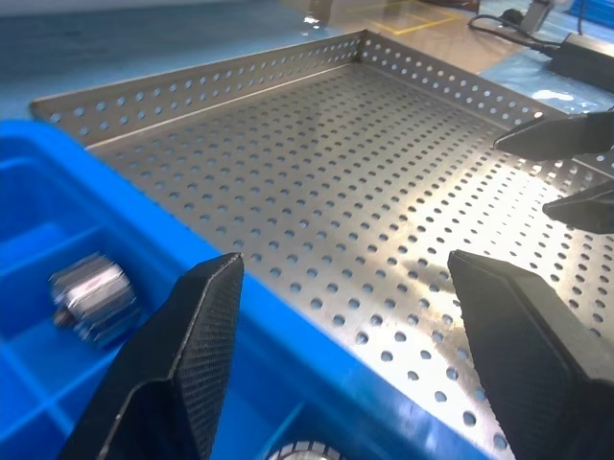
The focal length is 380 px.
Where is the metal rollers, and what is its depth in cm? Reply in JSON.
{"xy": [91, 292], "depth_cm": 14.7}
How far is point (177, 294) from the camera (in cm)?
7.8
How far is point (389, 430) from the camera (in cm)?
11.2
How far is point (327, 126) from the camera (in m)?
0.353
